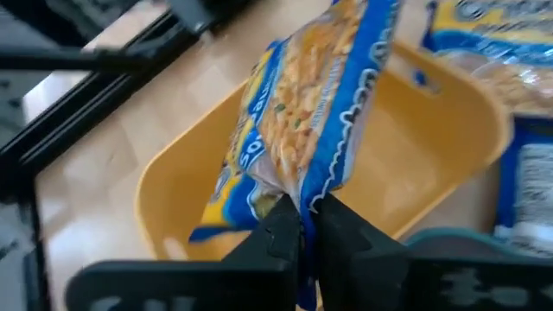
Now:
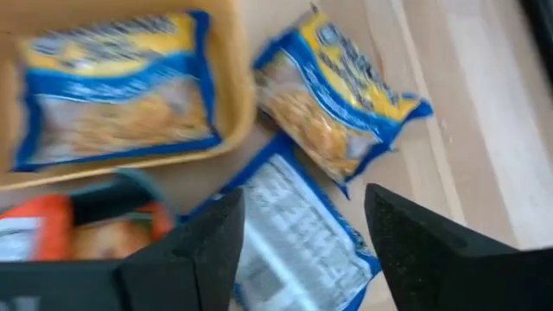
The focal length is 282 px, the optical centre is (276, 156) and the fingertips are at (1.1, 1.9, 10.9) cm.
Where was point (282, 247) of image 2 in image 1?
out of view
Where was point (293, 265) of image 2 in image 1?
out of view
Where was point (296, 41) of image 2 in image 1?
[439, 39]
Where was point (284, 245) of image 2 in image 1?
out of view
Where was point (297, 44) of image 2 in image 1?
[443, 40]
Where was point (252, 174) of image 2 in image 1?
[519, 182]
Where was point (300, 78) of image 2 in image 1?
[481, 59]
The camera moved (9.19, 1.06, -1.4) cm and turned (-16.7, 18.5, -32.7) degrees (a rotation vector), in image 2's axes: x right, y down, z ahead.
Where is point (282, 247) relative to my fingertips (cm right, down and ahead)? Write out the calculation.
Same point in image 1: out of view, so can't triangulate
Estimated depth ≈ 20.5 cm
Right of the camera = (x - centre x) * depth / focal length = (282 - 276) * 20.5 / 282 = 0.4 cm
Down from the camera = (y - centre y) * depth / focal length = (247 - 156) * 20.5 / 282 = 6.6 cm
Offset = (right, down, depth) - fingertips = (0.4, 6.6, 20.5) - (1.1, 1.9, 10.9) = (-0.7, 4.7, 9.6) cm
Between the fingers? no
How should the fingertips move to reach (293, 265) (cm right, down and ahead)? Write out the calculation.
Same point in image 1: out of view, so can't triangulate
Estimated depth ≈ 20.3 cm
Right of the camera = (x - centre x) * depth / focal length = (293 - 276) * 20.3 / 282 = 1.2 cm
Down from the camera = (y - centre y) * depth / focal length = (265 - 156) * 20.3 / 282 = 7.8 cm
Offset = (right, down, depth) - fingertips = (1.2, 7.8, 20.3) - (1.1, 1.9, 10.9) = (0.1, 5.9, 9.4) cm
Between the fingers? no
